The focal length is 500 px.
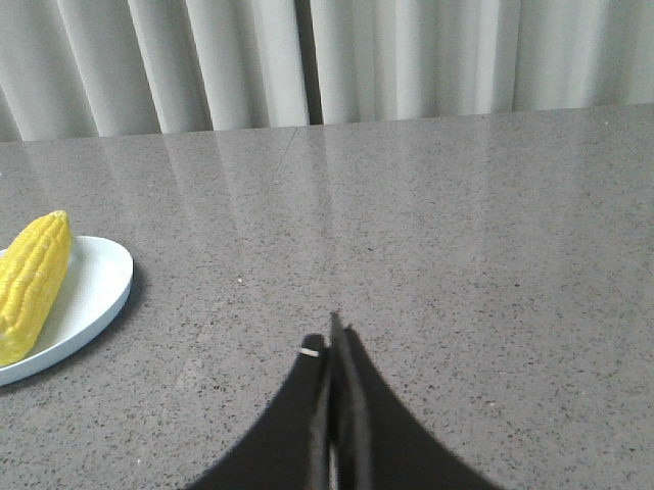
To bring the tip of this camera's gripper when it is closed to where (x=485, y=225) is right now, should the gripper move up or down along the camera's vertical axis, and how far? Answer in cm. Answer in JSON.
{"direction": "up", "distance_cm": 3.9}

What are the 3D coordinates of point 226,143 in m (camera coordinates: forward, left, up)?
(0.737, 0.142, 0.131)

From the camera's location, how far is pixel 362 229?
1.581 ft

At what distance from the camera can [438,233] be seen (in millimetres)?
461

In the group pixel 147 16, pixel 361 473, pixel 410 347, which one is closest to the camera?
pixel 361 473

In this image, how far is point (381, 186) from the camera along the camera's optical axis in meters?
0.561

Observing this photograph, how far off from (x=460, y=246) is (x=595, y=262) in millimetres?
103

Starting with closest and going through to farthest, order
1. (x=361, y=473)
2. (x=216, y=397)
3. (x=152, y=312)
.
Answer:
(x=361, y=473)
(x=216, y=397)
(x=152, y=312)

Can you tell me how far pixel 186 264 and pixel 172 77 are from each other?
0.424m

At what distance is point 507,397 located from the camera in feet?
0.971

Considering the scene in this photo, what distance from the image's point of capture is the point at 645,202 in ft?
1.545

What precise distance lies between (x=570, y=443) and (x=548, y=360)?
0.197ft

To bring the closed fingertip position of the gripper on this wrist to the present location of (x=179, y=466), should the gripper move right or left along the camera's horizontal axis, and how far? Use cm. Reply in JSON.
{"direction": "left", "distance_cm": 8.2}

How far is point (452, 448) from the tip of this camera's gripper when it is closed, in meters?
0.187

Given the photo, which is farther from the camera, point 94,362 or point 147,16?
point 147,16

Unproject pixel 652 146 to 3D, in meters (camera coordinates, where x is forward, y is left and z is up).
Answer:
(0.578, -0.375, 0.099)

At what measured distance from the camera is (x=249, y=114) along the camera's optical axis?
2.634ft

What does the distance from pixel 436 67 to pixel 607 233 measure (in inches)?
15.34

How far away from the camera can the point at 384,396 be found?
85 mm

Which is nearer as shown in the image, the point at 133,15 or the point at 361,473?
the point at 361,473

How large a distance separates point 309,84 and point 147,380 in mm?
541

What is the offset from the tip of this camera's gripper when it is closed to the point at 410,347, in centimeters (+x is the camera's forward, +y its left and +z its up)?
(22.2, -5.5, -4.5)

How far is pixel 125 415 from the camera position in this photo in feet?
1.024

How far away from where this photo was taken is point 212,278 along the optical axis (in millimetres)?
435

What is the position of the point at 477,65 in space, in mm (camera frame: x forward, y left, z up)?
(711, -216, 235)

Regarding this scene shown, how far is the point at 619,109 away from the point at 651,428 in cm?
55.5
